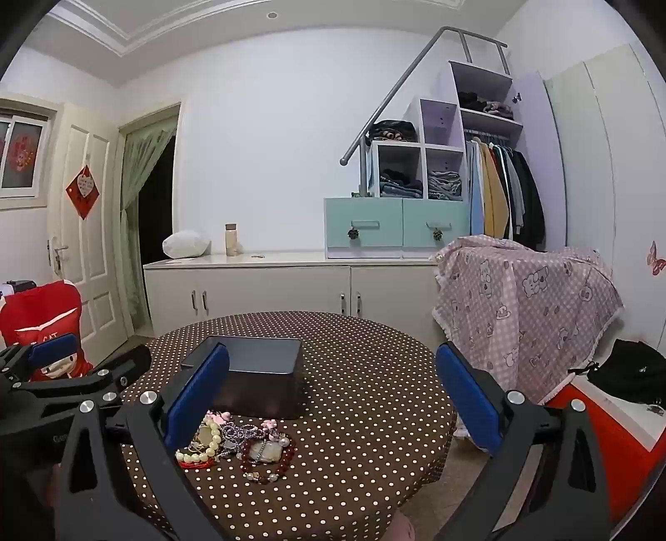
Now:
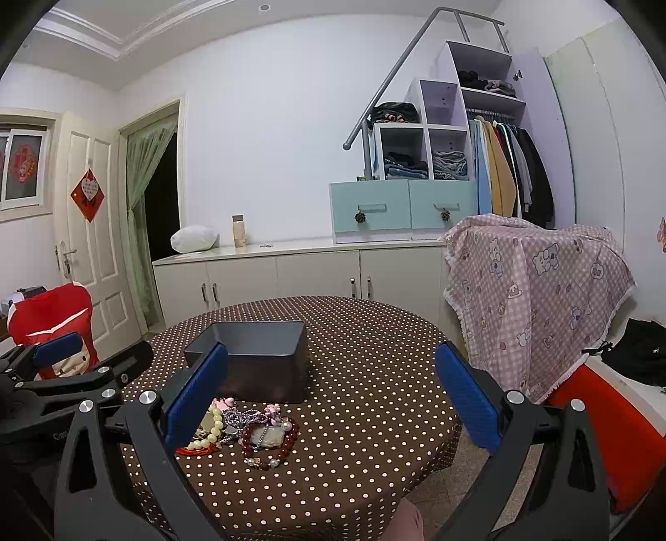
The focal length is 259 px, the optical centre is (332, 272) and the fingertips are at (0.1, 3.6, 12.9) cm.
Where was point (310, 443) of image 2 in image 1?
[307, 459]
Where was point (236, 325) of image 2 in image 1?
[232, 339]
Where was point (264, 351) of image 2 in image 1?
[262, 369]
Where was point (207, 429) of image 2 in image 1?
[206, 443]
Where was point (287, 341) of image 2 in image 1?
[285, 359]
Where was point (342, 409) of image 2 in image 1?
[337, 426]
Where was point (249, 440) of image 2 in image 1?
[247, 455]
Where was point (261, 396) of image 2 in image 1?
[255, 410]
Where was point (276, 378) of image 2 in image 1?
[270, 392]
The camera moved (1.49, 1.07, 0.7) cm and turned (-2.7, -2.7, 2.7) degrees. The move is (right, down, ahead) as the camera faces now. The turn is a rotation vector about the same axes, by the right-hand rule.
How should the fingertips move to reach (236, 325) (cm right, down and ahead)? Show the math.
In image 1: (232, 339)
Lens distortion: too large to triangulate
Estimated depth ~ 33.3 cm
Right of the camera ~ -13.2 cm
Down from the camera ~ 7.3 cm
Offset = (right, down, depth) - fingertips = (-13.2, 7.3, 33.3) - (0.1, 3.6, 12.9) = (-13.3, 3.7, 20.4) cm
Between the fingers? no
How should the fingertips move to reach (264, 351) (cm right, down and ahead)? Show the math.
In image 1: (262, 369)
Lens distortion: small
With the camera's turn undone = (262, 369) rotated by (2.7, 2.7, -2.7) degrees = (280, 357)
Shift in x = 280 - 264 = 16 px
Pixels from centre = 280 - 332 = -52 px
Depth = (focal length * move right - pixels from centre * move ahead) / shift = (259 * 1.49 - (-52) * 0.7) / 16 = (385.91 - (-36.4)) / 16 = 422.31 / 16 = 26.4 cm
Right of the camera ~ -7.4 cm
Down from the camera ~ 8.6 cm
Offset = (right, down, depth) - fingertips = (-7.4, 8.6, 26.4) - (0.1, 3.6, 12.9) = (-7.5, 5.0, 13.5) cm
Between the fingers? no
